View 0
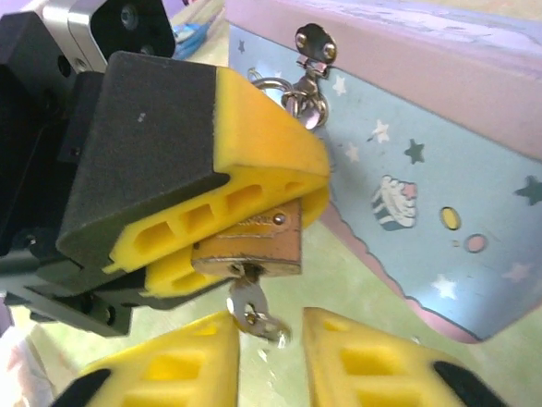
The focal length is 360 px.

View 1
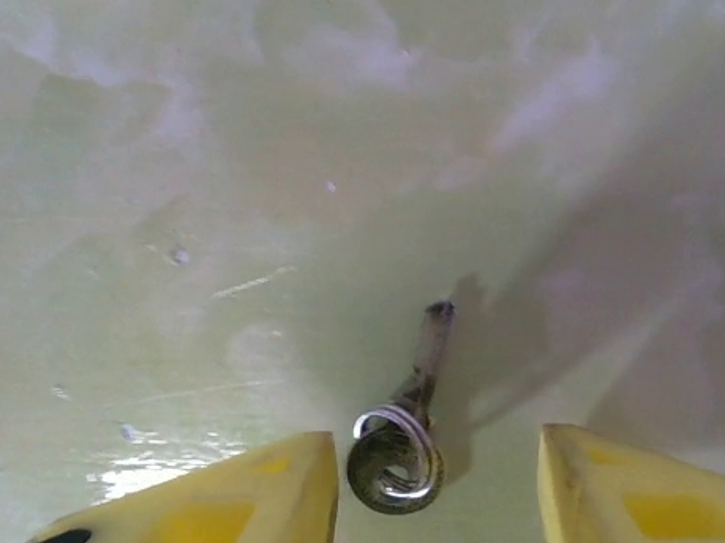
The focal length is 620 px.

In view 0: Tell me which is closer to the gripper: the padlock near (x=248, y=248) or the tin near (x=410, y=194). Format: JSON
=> {"result": "padlock"}
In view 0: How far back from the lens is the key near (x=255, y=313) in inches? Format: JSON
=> {"result_in": 3.6}
